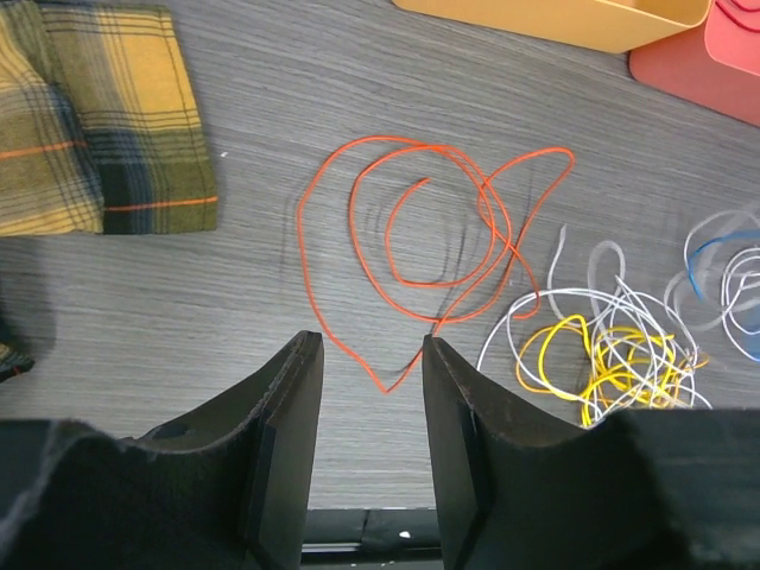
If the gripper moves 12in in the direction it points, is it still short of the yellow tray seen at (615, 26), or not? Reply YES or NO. NO.
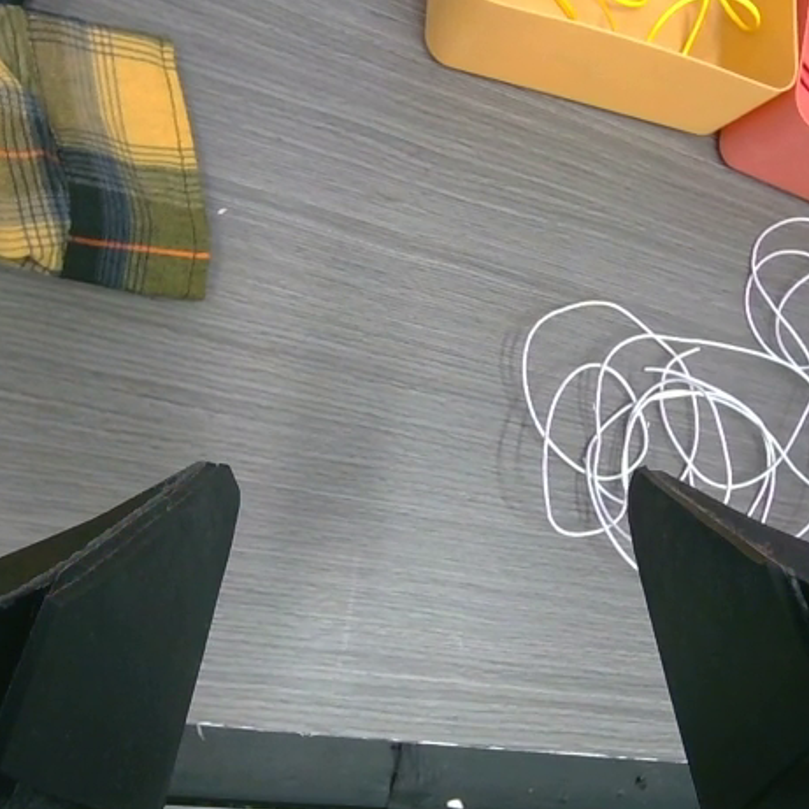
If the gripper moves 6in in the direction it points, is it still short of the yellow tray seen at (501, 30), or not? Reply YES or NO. YES.
